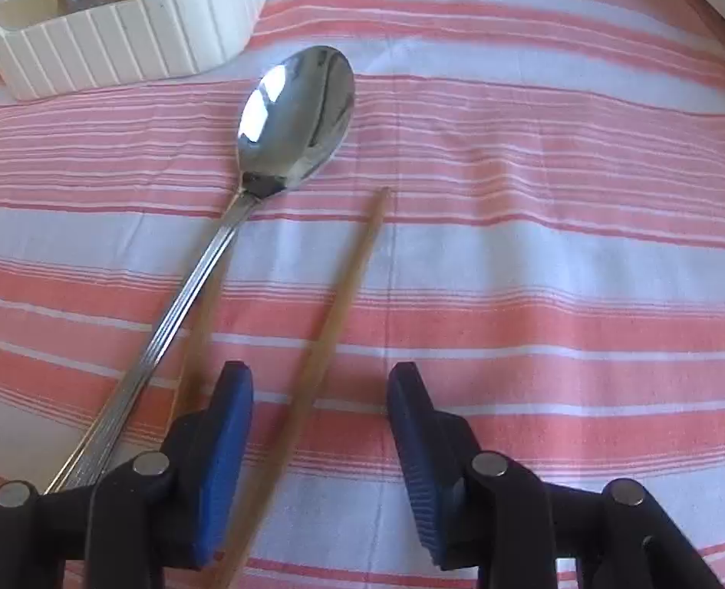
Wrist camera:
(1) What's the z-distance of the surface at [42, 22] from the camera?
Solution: about 16.2 cm
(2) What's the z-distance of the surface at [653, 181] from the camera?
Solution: about 15.8 cm
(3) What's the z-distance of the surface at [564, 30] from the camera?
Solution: about 21.1 cm
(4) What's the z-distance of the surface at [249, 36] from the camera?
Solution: about 21.1 cm
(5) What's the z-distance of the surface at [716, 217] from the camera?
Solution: about 14.9 cm
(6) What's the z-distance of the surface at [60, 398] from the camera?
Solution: about 12.4 cm
